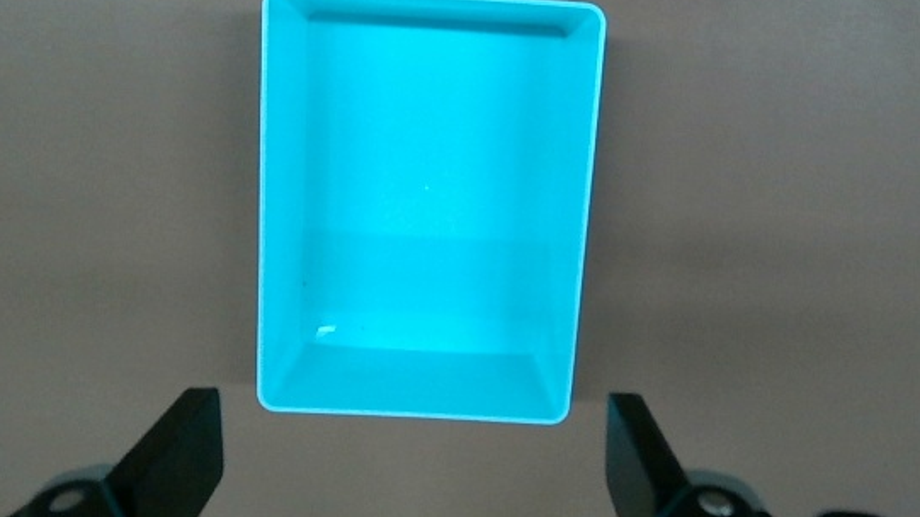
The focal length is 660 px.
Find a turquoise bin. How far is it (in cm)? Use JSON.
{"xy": [424, 204], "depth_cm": 56.2}
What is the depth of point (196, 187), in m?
0.559
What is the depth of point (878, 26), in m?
0.548
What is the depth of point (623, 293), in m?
0.576
